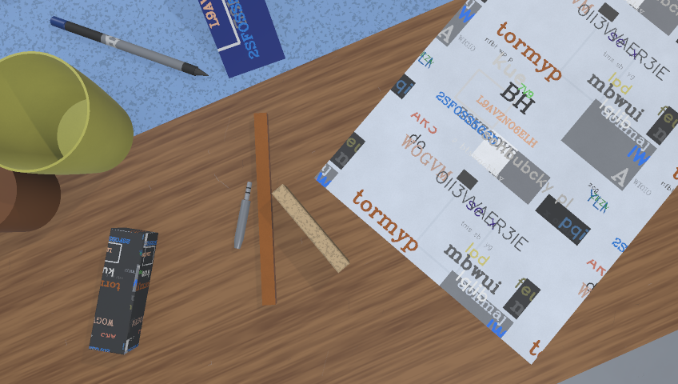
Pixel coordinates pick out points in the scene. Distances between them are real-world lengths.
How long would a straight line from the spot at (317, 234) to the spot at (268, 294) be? Approximately 6.0 cm.
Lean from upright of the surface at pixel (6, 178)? Approximately 90 degrees.
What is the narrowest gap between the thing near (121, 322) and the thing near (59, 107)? Approximately 4.2 cm.
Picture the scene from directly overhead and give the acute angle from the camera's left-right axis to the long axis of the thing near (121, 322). Approximately 81 degrees.
